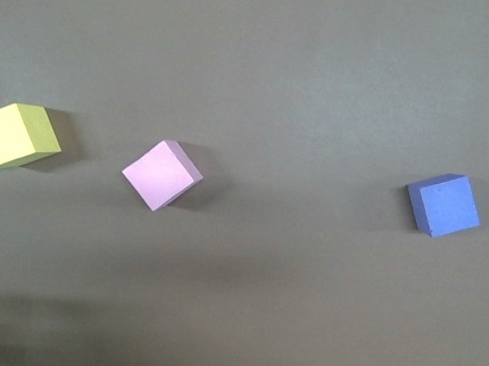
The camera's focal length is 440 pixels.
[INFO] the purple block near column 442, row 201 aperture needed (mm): 68
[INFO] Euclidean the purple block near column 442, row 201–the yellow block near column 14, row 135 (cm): 50.4
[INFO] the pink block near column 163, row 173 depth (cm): 51.0
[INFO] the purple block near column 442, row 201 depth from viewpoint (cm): 51.3
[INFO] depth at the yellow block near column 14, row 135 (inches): 19.9
